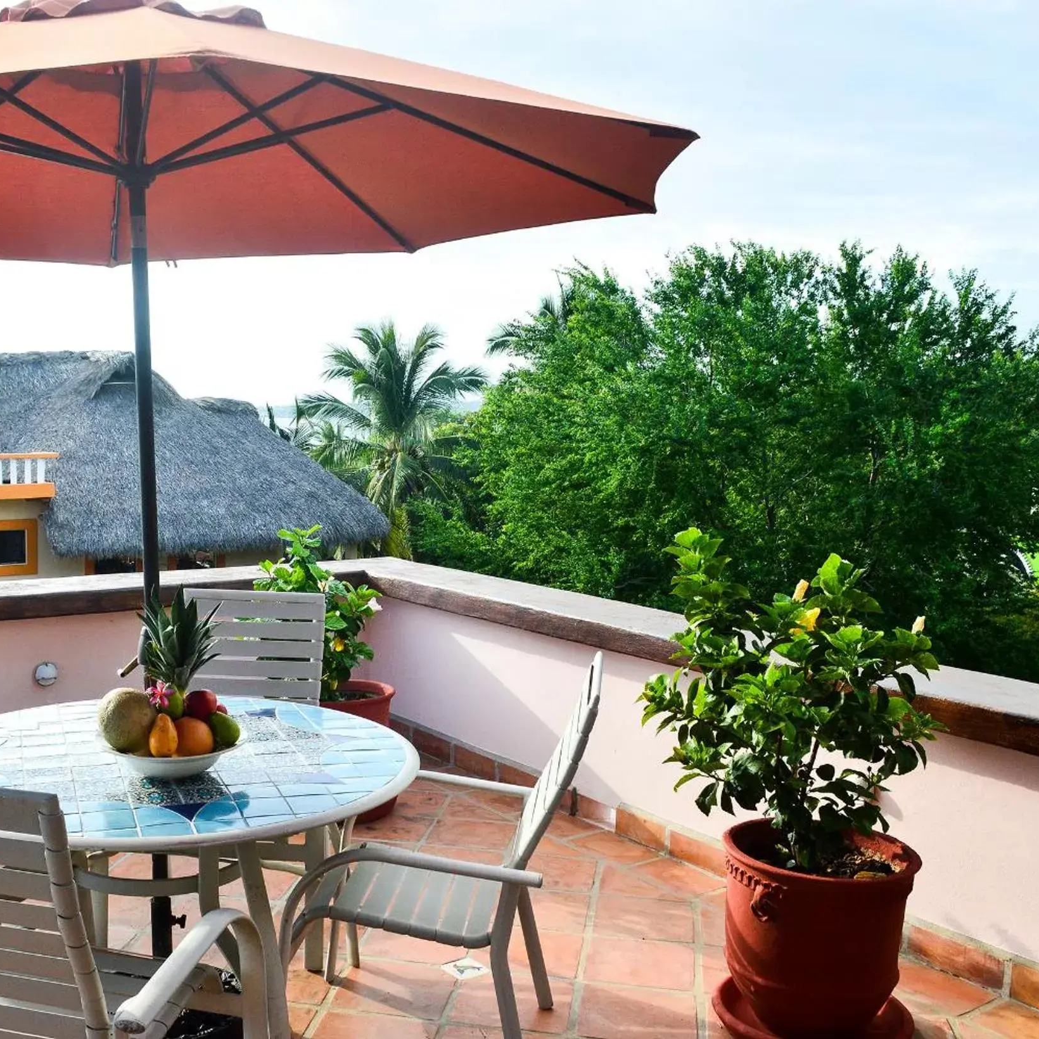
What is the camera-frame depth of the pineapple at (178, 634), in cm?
228.5
